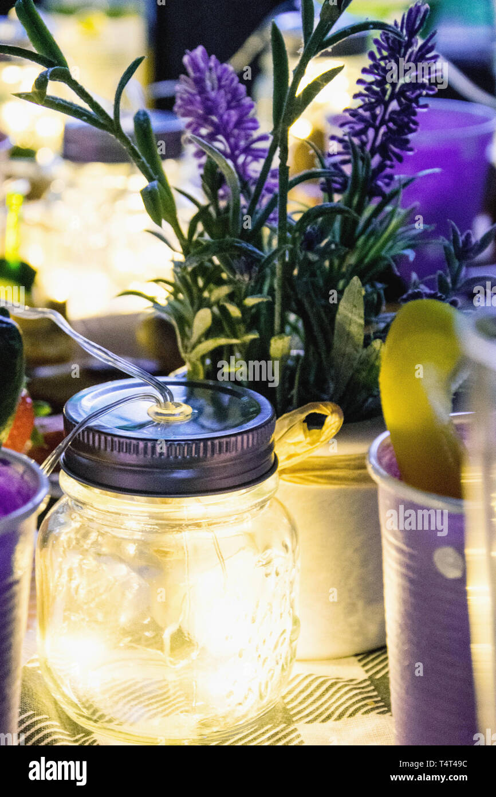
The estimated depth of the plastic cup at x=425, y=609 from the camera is 45.9cm.
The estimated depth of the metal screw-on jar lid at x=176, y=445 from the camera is 47.6cm.
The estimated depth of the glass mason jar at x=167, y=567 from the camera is 51.2cm.
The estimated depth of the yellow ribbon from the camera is 53.0cm.
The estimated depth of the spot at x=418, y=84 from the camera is 53.3cm.
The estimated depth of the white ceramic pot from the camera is 55.7cm.
